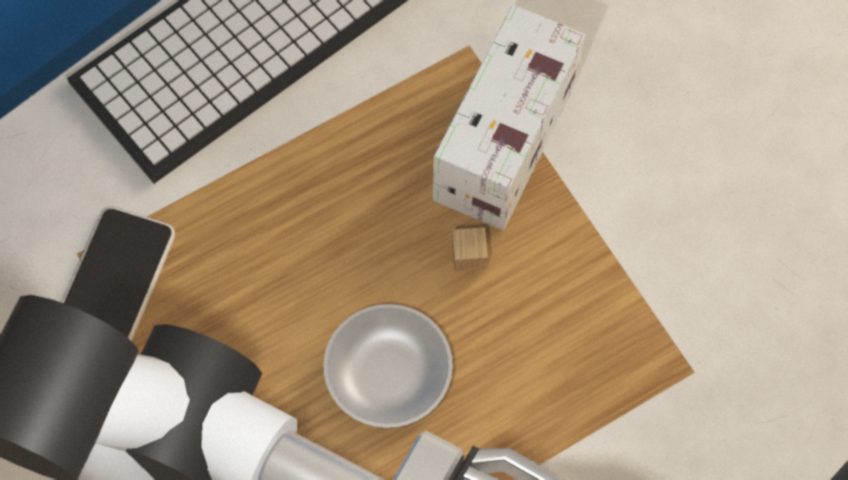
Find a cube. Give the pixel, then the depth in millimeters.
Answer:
[469, 249], 1397 millimeters

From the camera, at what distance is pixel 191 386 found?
3.377ft

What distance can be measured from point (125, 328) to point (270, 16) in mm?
319

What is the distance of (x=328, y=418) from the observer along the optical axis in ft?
4.49

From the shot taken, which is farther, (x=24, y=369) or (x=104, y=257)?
(x=104, y=257)

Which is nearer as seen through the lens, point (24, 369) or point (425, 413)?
point (24, 369)

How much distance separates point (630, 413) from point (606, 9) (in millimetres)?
386

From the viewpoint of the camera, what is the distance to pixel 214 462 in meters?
1.03

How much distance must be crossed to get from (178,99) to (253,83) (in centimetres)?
6.8

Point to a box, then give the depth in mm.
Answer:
(507, 117), 1371 mm

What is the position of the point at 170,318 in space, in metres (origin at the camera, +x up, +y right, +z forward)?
(-0.067, -0.217, 1.402)

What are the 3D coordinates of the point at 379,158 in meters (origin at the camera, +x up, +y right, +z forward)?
(0.072, -0.040, 1.459)

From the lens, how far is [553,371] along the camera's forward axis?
1.39 meters

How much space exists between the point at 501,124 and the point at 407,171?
0.401ft

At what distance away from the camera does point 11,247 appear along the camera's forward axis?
142.6 centimetres

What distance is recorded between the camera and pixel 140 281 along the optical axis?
4.611 ft

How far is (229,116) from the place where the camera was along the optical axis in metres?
1.46

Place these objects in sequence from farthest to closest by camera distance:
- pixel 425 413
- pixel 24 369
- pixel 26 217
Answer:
pixel 26 217
pixel 425 413
pixel 24 369

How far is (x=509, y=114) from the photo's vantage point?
4.501ft
